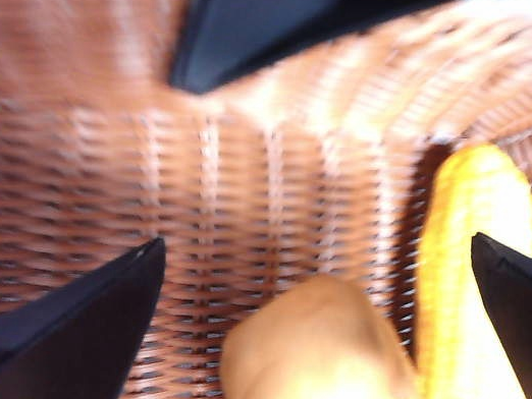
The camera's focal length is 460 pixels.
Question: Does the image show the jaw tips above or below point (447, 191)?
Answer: The jaw tips appear below point (447, 191) in the image.

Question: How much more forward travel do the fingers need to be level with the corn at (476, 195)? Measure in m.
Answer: Estimated 0.068 metres.

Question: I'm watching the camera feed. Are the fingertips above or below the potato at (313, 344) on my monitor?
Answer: The fingertips appear above the potato at (313, 344) in the image.

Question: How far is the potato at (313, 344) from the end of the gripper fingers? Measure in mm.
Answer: That's about 25 millimetres.

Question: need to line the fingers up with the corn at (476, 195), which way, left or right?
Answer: The answer is right.

